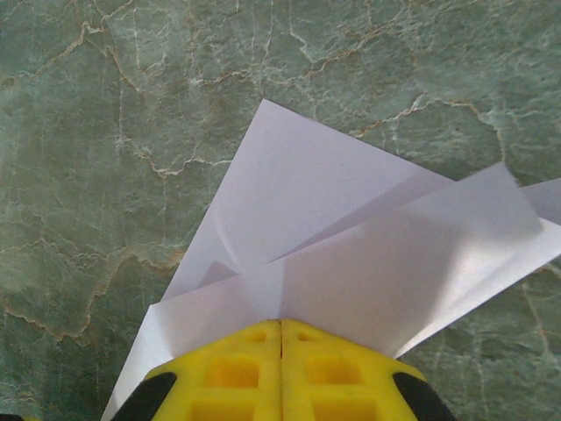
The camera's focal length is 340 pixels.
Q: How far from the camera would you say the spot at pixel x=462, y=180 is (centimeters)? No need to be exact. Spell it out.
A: Eight centimetres
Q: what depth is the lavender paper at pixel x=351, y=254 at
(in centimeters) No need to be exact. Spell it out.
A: Nine centimetres
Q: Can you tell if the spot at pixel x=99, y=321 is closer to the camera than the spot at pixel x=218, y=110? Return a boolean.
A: False
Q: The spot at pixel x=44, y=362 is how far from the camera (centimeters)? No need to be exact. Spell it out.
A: Fifteen centimetres
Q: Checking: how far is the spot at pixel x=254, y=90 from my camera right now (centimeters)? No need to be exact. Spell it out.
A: Ten centimetres
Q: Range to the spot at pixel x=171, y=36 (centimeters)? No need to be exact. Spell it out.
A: Twelve centimetres
